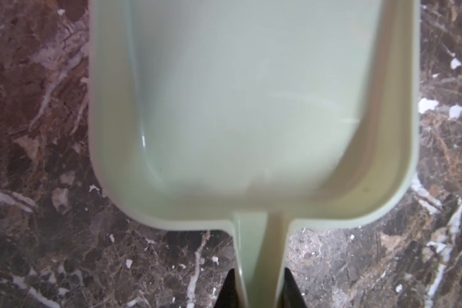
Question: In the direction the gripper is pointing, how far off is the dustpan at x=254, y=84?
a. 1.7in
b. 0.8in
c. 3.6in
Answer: a

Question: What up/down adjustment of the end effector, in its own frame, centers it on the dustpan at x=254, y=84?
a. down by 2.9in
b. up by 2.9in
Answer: b

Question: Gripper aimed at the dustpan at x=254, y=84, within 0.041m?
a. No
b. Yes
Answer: a

